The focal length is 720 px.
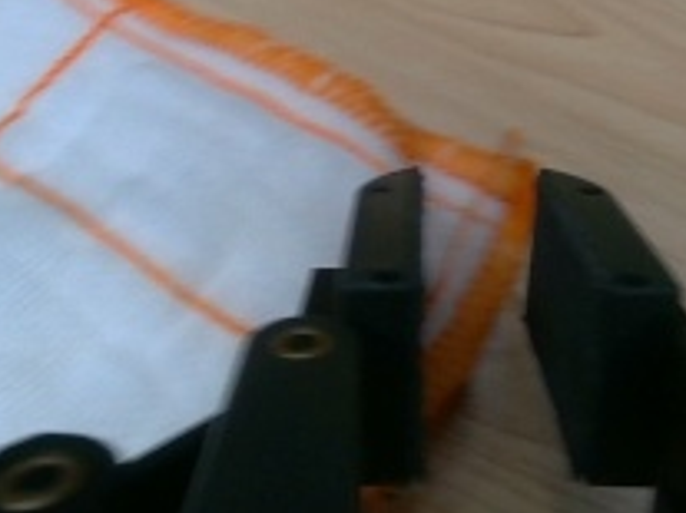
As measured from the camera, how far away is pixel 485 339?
0.112 metres

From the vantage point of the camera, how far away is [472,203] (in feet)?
0.352

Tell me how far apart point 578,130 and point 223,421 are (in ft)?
0.306

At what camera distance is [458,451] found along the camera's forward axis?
0.111m

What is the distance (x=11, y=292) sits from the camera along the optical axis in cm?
9.8

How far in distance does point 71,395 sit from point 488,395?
60mm

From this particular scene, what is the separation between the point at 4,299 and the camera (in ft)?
0.324

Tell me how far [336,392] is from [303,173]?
44mm

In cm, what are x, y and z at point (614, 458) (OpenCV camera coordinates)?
(3.0, 2.2, 7.9)

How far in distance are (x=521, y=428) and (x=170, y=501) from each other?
0.061 m

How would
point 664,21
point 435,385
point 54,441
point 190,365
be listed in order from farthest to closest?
point 664,21 → point 435,385 → point 190,365 → point 54,441

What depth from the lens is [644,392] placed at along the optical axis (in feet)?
0.248

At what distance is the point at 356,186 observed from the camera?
0.102 metres

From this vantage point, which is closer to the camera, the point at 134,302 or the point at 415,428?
the point at 415,428

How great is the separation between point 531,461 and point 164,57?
95mm

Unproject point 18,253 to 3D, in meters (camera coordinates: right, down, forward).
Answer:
(-0.042, -0.001, 0.099)

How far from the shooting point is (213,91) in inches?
5.08

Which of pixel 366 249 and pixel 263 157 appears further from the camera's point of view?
pixel 263 157

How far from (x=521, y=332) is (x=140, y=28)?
0.294ft

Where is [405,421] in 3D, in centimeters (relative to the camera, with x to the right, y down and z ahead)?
(0.7, 1.8, 7.9)

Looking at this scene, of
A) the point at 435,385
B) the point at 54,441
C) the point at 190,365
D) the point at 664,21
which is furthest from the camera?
the point at 664,21

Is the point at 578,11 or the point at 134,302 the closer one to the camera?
the point at 134,302

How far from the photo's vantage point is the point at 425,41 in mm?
140
